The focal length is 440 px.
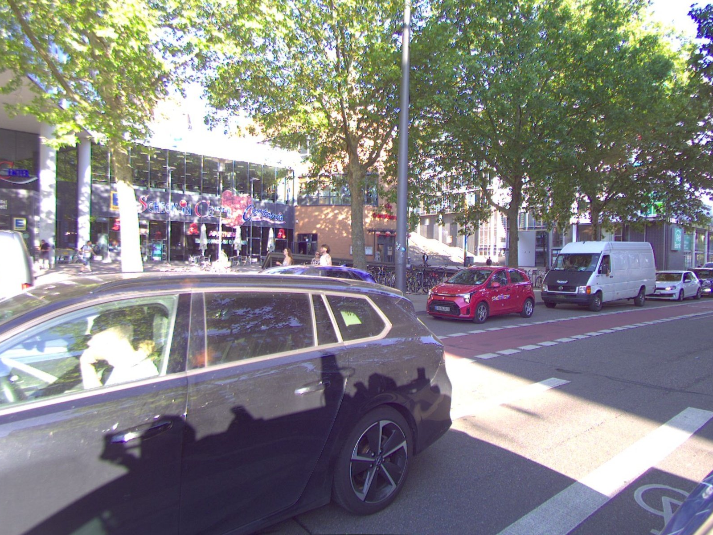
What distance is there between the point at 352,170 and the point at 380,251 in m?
26.5

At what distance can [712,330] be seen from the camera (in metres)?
10.4

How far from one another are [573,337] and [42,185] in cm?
3007

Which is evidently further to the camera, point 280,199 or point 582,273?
point 280,199

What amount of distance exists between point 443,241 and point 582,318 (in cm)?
6745

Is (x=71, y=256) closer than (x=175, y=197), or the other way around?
(x=71, y=256)

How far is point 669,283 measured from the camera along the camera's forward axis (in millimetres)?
20945

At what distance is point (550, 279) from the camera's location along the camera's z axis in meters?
16.1

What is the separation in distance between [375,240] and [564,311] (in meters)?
31.5

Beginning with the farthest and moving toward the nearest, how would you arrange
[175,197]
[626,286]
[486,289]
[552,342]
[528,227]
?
[528,227]
[175,197]
[626,286]
[486,289]
[552,342]

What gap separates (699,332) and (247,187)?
3914 cm

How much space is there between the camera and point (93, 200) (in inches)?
1398

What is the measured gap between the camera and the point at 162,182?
40.1 meters

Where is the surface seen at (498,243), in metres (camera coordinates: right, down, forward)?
(22.84, -3.75, 71.06)

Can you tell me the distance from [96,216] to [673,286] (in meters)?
39.2

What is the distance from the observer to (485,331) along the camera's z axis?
9.94 metres

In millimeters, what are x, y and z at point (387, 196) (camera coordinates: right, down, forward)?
(1276, -2834, 18411)

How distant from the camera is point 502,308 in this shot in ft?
39.8

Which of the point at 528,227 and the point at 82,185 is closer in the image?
the point at 82,185

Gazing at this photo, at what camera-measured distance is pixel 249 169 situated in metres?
47.9

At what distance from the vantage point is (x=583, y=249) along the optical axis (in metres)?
16.3

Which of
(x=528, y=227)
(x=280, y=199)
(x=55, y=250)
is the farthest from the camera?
(x=528, y=227)

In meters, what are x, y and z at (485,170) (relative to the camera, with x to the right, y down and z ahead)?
(7.96, -5.73, 27.21)
